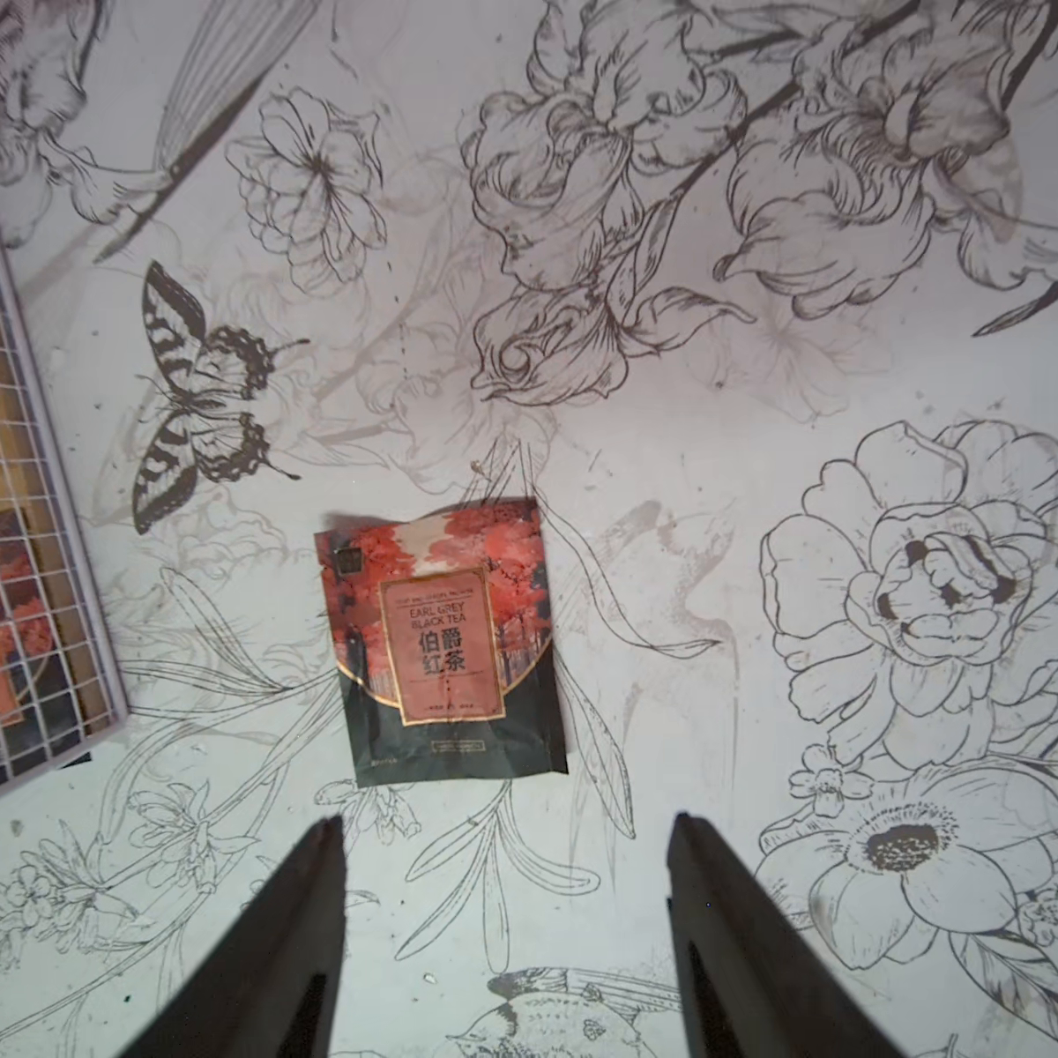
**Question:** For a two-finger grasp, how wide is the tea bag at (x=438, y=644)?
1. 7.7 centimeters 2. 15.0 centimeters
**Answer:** 1

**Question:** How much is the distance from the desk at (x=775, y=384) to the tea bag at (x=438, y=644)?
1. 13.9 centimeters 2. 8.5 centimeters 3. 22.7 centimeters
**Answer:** 1

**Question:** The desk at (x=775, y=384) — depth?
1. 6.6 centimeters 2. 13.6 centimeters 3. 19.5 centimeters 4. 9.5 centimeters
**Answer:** 3

